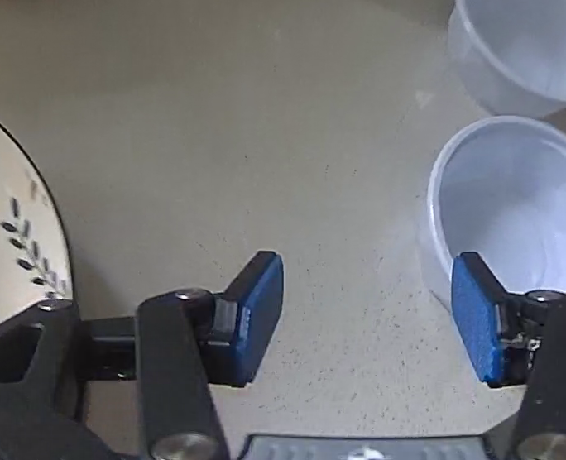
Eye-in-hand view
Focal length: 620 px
Operator: Need to know if the spot at pixel (442, 107) is further from the camera than the spot at pixel (539, 395).
Robot: Yes.
Operator: How far does the spot at pixel (548, 39) lie from the point of view of this shot? Answer in mm.
Robot: 381 mm.
Operator: Is the spot at pixel (532, 25) more in the foreground than the spot at pixel (336, 156)?
Robot: No.
Operator: Compute the norm of the vector from the spot at pixel (532, 25) to the spot at pixel (442, 107). Answer in mm.
Robot: 102 mm.
